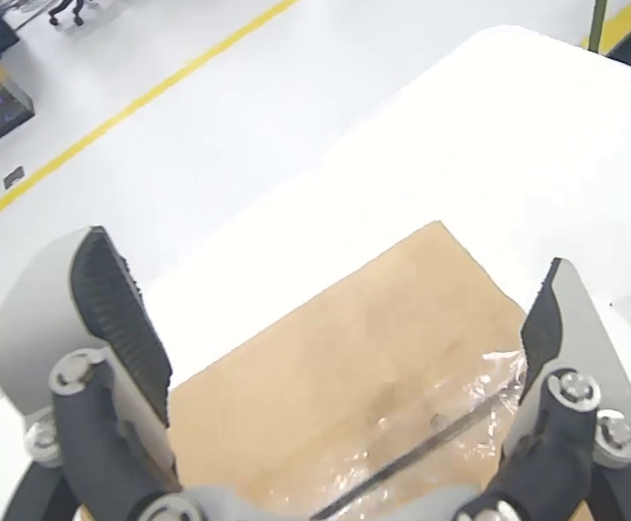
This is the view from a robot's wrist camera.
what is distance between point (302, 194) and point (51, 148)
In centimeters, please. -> From point (302, 194) to point (51, 148) it is 205.6 centimeters.
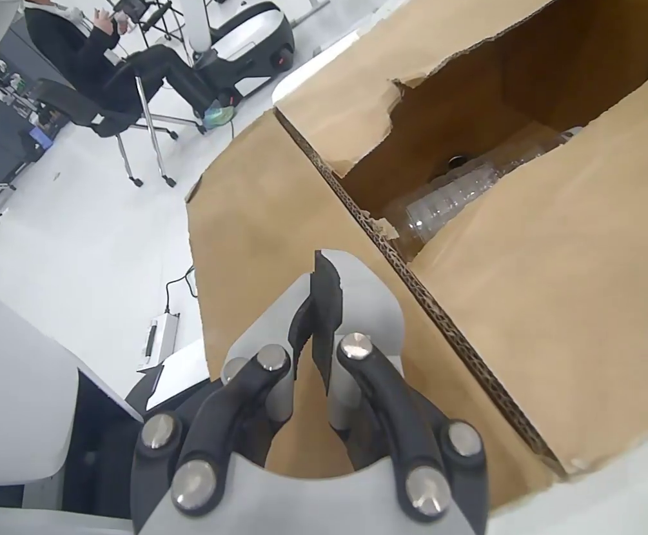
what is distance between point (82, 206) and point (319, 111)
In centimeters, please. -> From point (82, 206) to point (319, 111) it is 300.3 centimeters.
